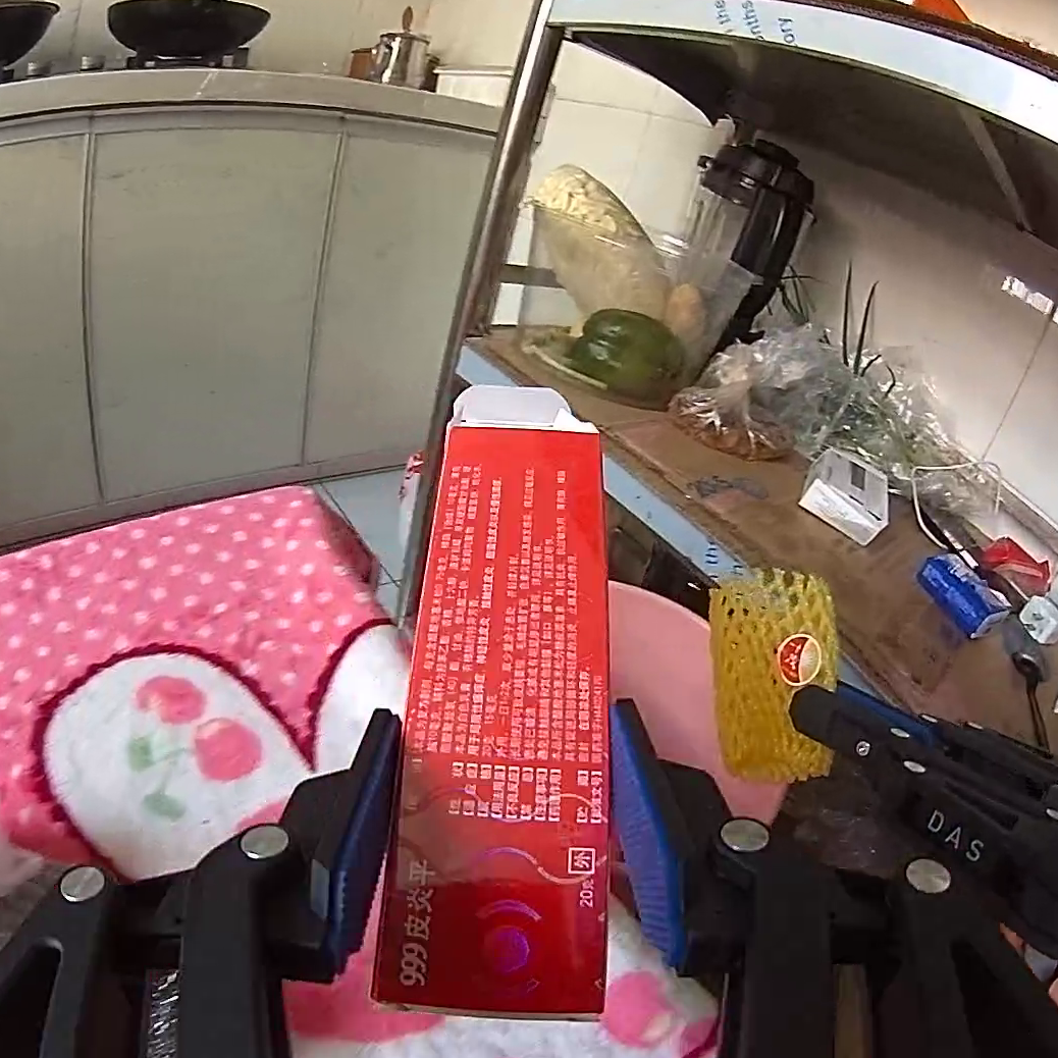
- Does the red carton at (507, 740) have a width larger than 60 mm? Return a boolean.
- false
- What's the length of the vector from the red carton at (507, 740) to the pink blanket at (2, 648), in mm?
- 275 mm
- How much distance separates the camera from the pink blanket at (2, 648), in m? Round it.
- About 0.23 m from the camera.
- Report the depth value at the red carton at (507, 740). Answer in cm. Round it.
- About 11 cm from the camera.
